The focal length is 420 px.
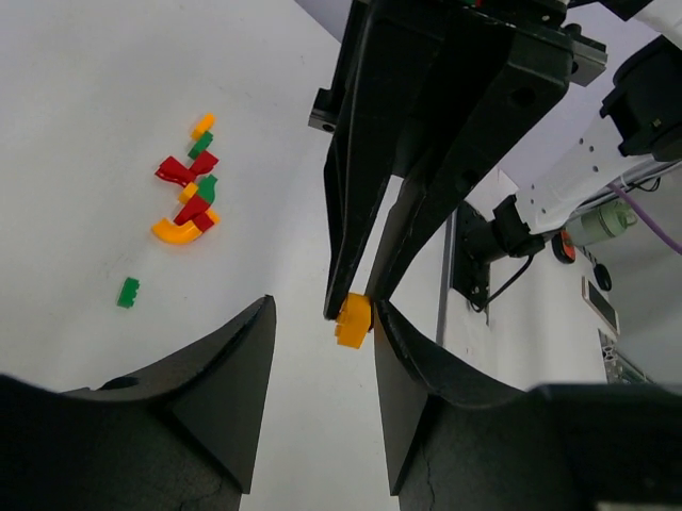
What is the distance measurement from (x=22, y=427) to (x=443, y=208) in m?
0.135

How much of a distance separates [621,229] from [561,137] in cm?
32.8

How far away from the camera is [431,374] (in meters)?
0.083

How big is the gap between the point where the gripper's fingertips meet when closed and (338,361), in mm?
318

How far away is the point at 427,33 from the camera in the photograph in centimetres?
11.0

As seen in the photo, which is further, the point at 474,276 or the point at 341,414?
the point at 474,276

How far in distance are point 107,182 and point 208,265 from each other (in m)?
0.114

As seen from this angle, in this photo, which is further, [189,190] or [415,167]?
[189,190]

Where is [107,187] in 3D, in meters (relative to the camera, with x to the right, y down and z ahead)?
(-0.206, -0.062, 0.367)

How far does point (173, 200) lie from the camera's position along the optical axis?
15.83 inches

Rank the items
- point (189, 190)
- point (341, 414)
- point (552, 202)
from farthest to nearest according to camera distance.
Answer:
point (552, 202) → point (341, 414) → point (189, 190)

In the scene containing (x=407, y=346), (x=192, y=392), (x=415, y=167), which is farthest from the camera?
(x=415, y=167)

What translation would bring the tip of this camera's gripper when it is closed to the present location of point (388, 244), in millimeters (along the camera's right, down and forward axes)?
(26, -23, 23)

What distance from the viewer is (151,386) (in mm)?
72

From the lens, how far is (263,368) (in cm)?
13.2

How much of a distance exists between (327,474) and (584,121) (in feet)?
2.523

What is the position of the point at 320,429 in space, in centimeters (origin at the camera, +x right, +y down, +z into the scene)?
(-1.9, 16.8, 40.7)

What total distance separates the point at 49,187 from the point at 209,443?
345 mm

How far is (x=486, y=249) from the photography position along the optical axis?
65.4 centimetres

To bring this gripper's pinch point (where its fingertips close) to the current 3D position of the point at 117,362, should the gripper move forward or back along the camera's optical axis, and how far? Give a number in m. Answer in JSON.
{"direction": "forward", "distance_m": 0.170}

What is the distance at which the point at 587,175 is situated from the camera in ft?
1.536

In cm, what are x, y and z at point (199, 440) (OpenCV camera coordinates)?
(-2.5, 3.3, 7.5)

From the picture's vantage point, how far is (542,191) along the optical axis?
1.759 feet

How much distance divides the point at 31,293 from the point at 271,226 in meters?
0.230

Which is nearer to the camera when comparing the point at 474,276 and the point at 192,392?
the point at 192,392

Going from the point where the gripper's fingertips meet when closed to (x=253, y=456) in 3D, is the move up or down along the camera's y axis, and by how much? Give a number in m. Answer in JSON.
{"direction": "down", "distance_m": 0.040}

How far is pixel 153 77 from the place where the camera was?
44.4 cm
